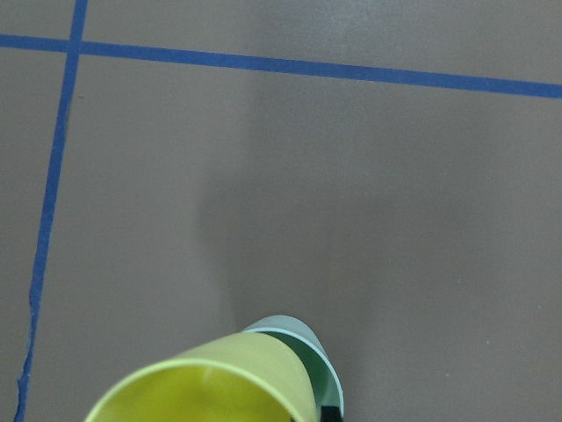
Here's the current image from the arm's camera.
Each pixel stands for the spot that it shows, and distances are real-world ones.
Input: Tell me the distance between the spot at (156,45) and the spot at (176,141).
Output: 3.0 in.
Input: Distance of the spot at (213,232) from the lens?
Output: 11.9 in.
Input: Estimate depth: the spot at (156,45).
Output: 12.2 in.
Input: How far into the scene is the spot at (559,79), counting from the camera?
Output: 11.3 in.
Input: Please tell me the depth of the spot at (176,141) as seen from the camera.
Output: 12.0 in.
